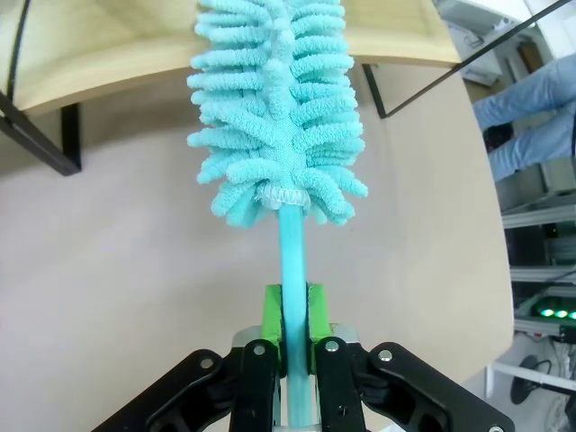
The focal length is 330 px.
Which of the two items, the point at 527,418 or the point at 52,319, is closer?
the point at 52,319

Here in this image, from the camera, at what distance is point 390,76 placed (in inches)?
17.42

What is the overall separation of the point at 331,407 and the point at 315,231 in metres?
0.31

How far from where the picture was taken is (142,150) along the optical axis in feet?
1.10

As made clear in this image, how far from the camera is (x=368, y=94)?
0.43 metres

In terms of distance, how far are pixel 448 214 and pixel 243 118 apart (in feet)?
1.39

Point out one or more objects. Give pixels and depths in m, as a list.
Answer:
- teal duster [274, 135]: 0.117 m

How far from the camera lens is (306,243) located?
0.38 meters

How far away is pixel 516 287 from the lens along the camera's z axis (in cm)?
139.2

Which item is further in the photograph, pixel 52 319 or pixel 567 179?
pixel 567 179

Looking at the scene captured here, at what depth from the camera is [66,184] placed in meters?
0.31

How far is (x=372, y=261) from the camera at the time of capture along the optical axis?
0.40 metres

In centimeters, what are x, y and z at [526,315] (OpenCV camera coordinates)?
(128.5, 50.9, 137.6)

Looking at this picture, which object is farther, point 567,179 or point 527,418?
point 567,179

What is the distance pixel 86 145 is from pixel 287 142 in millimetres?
304

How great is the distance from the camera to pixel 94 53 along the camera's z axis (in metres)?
0.18

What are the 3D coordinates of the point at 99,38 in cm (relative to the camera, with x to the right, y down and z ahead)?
(-13.5, -13.1, 18.0)

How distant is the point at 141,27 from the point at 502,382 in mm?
2235
